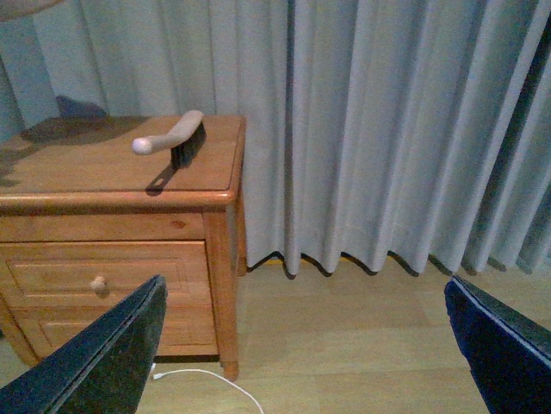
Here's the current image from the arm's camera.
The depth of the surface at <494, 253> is 44 in.
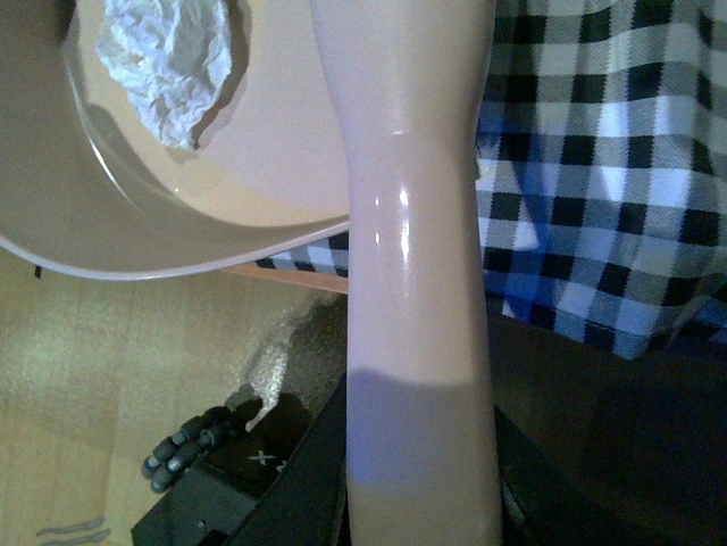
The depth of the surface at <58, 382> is 30 in.
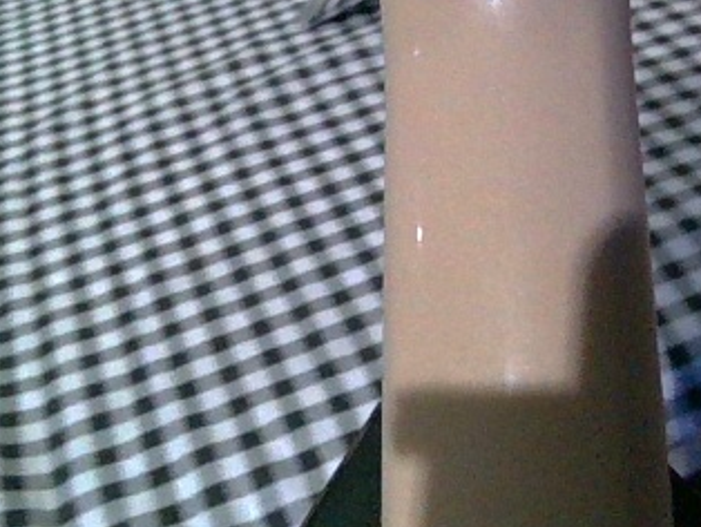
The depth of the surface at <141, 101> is 25 in.
